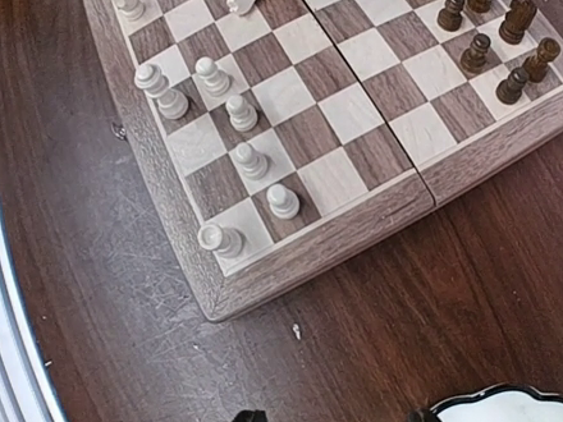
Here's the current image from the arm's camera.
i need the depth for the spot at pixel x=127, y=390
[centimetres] The depth is 25.9 centimetres.
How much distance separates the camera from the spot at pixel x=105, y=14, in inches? Somewhere near 11.6 inches.
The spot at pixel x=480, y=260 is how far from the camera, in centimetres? I'd estimate 24.0 centimetres.
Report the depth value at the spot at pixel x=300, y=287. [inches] Close to 10.0 inches.
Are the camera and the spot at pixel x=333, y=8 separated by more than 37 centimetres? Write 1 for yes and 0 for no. 0
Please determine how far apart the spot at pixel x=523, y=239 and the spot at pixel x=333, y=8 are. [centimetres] Around 19.1 centimetres.
